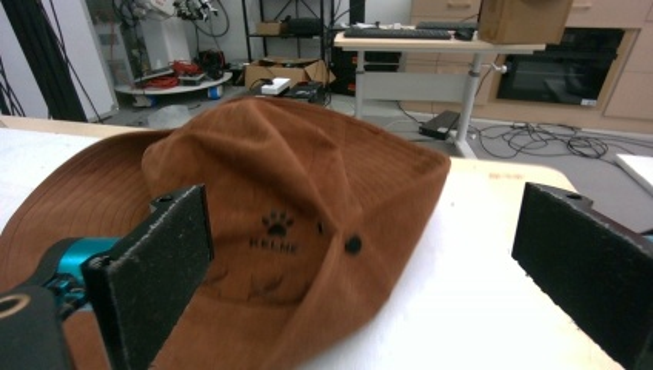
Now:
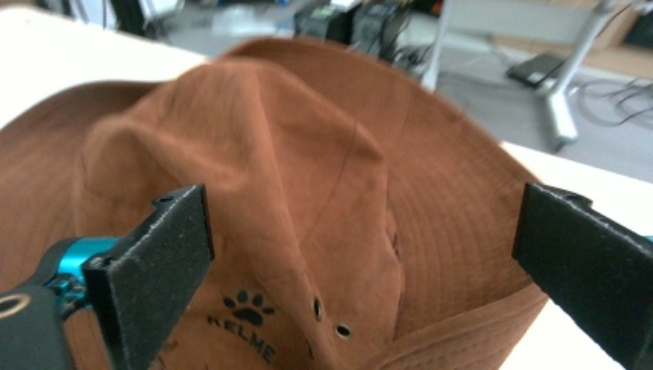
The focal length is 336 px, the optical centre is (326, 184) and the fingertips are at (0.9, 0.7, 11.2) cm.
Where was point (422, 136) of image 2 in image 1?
[358, 147]
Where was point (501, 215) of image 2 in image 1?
[416, 176]
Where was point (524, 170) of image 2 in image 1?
[428, 147]
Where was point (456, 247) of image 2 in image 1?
[393, 200]
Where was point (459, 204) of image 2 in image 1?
[391, 178]
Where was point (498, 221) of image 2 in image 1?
[416, 180]
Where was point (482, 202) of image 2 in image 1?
[405, 174]
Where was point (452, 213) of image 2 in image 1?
[387, 184]
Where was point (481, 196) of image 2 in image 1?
[403, 171]
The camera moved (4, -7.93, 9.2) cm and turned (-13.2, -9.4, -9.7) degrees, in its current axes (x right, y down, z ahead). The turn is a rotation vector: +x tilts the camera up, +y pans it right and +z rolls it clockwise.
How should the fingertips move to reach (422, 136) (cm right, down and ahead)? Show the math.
Match in image 1: (358, 147)
Lens distortion: small
With the camera's turn undone = (358, 147) rotated by (13.2, 9.4, 9.7) degrees = (432, 74)
Parallax in y = 74 − 136 = -62 px
Pixels from centre = 74 − 184 = -110 px
Depth = (focal length × move down − pixels from centre × move ahead) ÷ parallax = (336 × (-7.93) − (-110) × 9.2) ÷ (-62) = (-2664.48 − (-1012)) ÷ (-62) = -1652.48 ÷ (-62) = 26.7 cm
Right of the camera = (x − centre x) × depth ÷ focal length = (422 − 326) × 26.7 ÷ 336 = 7.6 cm
Down from the camera = (y − centre y) × depth ÷ focal length = (136 − 184) × 26.7 ÷ 336 = -3.8 cm
From the fingertips = (right, down, depth) − fingertips = (7.6, -3.8, 26.7) − (0.9, 0.7, 11.2) = (6.7, -4.5, 15.5) cm
If I closed now, would that point be between the fingertips? no
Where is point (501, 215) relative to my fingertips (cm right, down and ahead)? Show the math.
Match in image 1: (416, 176)
Lens distortion: small
With the camera's turn undone = (416, 176) rotated by (13.2, 9.4, 9.7) degrees = (489, 116)
Parallax in y = 116 − 215 = -99 px
Pixels from centre = 116 − 184 = -68 px
Depth = (focal length × move down − pixels from centre × move ahead) ÷ parallax = (336 × (-7.93) − (-68) × 9.2) ÷ (-99) = (-2664.48 − (-625.6)) ÷ (-99) = -2038.88 ÷ (-99) = 20.6 cm
Right of the camera = (x − centre x) × depth ÷ focal length = (501 − 326) × 20.6 ÷ 336 = 10.7 cm
Down from the camera = (y − centre y) × depth ÷ focal length = (215 − 184) × 20.6 ÷ 336 = 1.9 cm
From the fingertips = (right, down, depth) − fingertips = (10.7, 1.9, 20.6) − (0.9, 0.7, 11.2) = (9.8, 1.2, 9.4) cm
If I closed now, would that point be between the fingertips? no
